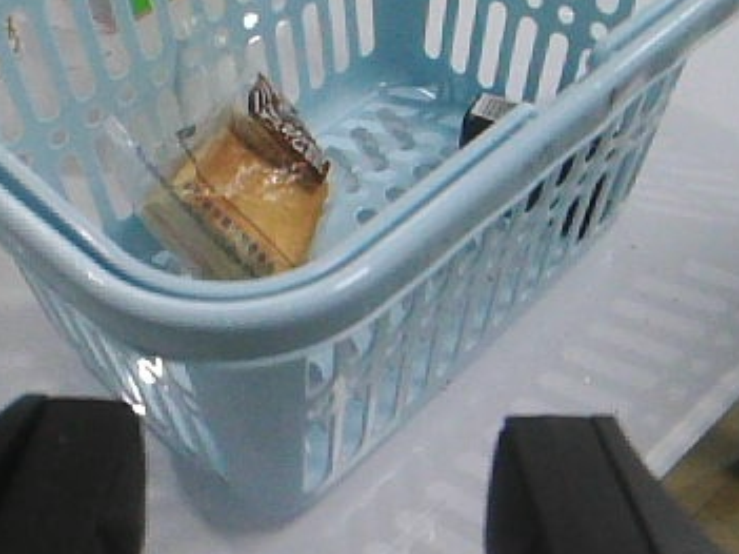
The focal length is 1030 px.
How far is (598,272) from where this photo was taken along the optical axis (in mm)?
506

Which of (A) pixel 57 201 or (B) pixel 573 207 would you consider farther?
(B) pixel 573 207

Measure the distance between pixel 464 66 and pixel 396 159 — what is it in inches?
2.74

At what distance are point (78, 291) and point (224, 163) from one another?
18.6 cm

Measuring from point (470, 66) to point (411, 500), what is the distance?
24.0 cm

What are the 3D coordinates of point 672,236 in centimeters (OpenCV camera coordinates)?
(15.0, -2.0, 51.9)

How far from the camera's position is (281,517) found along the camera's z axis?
1.397 feet

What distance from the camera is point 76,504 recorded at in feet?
0.314

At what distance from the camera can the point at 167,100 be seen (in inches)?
19.22

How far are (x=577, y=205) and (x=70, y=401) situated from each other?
35.8cm

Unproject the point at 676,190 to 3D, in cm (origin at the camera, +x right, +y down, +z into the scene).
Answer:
(15.8, -4.5, 53.8)

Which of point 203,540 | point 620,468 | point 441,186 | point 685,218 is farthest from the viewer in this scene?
point 685,218

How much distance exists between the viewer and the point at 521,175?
12.05 inches

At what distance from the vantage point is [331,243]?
510mm

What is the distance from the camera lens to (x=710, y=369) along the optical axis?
472 mm

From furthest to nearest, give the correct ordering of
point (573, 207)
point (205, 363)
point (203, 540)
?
point (573, 207), point (203, 540), point (205, 363)

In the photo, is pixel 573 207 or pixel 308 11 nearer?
pixel 573 207

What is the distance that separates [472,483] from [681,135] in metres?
0.241

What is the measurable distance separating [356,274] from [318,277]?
0.40 inches

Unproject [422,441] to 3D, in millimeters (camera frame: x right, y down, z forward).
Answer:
(23, 71, 449)

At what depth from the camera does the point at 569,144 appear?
1.045ft

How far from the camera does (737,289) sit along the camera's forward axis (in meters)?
0.499

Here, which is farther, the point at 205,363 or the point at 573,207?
the point at 573,207
